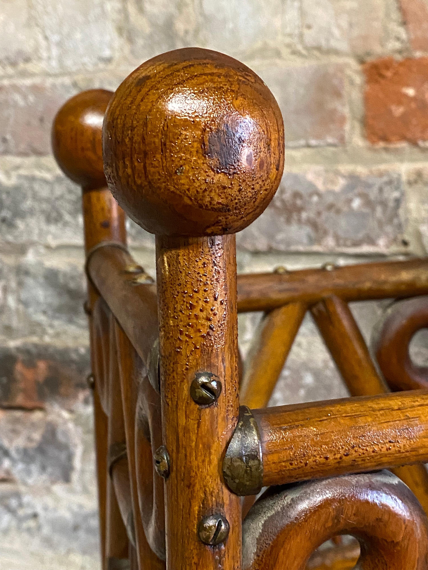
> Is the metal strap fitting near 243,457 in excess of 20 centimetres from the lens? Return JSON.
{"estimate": true}
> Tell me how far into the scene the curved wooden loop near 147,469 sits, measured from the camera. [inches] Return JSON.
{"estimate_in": 13}
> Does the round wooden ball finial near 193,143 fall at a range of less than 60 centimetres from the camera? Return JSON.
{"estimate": true}
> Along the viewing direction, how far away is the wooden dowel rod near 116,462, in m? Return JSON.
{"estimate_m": 0.40}
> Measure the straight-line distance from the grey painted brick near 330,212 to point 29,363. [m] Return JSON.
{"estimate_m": 0.26}
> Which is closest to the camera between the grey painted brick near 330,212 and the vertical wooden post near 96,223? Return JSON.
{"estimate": "vertical wooden post"}
